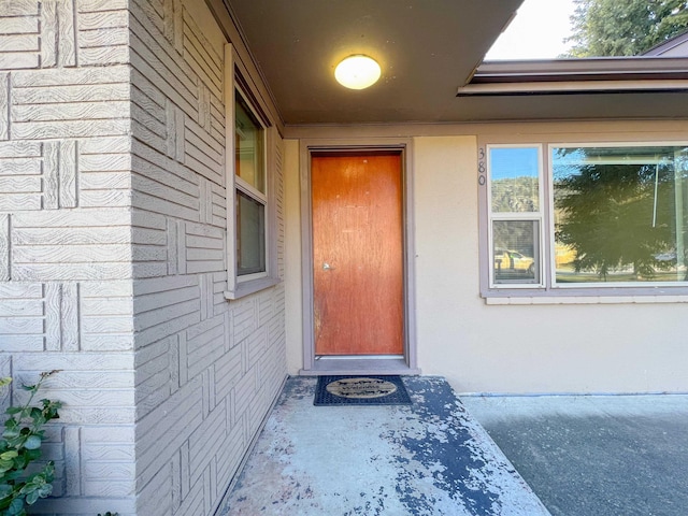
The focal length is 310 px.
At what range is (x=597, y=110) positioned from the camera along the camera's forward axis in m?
2.57

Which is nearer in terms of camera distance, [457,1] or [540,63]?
[457,1]

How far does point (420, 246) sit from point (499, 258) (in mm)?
717

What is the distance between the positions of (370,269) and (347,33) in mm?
1882

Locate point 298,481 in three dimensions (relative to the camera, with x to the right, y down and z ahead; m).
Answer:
(-0.23, 1.12, 1.54)

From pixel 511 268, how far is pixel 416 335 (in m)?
1.05

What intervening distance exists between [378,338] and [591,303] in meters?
1.90

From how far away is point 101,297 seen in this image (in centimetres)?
89

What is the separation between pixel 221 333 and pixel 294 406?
3.63ft

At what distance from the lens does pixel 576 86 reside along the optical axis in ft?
7.41

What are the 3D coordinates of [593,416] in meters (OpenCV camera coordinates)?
(1.94, 1.23, 2.39)

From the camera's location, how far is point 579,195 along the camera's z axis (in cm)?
278

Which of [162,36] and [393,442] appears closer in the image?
[162,36]

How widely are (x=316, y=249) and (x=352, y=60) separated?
1.62 m

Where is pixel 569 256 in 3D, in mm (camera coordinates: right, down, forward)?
(2030, -15, 2775)

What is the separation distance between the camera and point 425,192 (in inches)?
110

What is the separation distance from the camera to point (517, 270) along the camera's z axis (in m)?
2.78

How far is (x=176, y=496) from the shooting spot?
1.07 metres

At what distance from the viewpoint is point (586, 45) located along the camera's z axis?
9258mm

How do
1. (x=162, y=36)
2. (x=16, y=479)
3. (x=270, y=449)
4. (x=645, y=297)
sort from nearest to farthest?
(x=16, y=479), (x=162, y=36), (x=270, y=449), (x=645, y=297)

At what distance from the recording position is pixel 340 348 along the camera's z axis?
3008mm

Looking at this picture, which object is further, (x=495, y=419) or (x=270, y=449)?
(x=495, y=419)

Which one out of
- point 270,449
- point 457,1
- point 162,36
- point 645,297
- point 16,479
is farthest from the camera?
point 645,297
